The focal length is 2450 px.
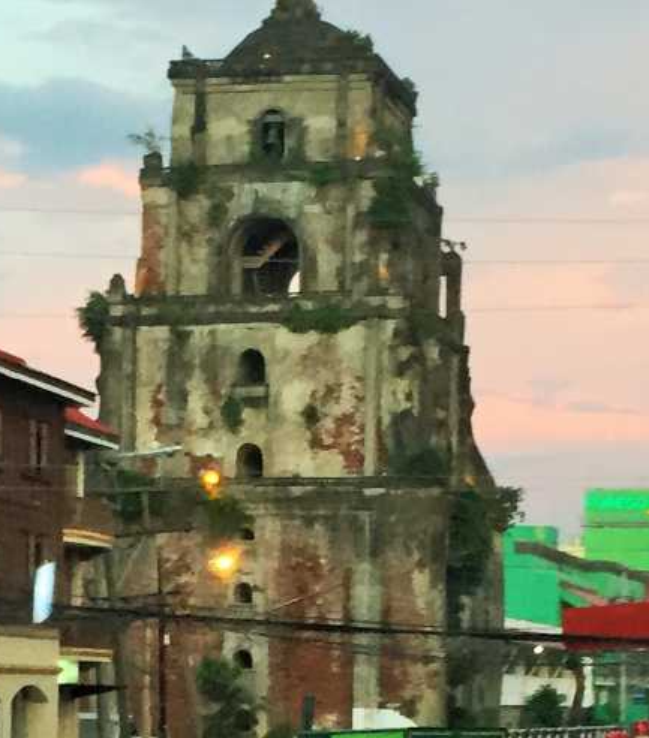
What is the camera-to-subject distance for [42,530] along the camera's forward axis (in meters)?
63.4

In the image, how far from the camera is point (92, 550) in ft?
224

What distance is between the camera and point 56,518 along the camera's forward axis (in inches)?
2535

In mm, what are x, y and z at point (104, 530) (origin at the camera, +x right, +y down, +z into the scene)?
(-6134, 4500, 67969)

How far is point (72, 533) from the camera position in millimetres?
66125

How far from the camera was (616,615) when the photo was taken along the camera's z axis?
1737 inches

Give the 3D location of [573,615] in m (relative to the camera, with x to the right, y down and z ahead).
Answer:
(4.56, 4.53, 44.90)

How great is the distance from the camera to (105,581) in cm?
7571

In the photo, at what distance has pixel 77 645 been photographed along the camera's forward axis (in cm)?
6662

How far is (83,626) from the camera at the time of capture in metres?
67.0

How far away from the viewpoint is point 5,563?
60.6 metres

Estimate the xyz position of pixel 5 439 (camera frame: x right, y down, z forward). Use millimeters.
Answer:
(-7946, 1744, 60767)
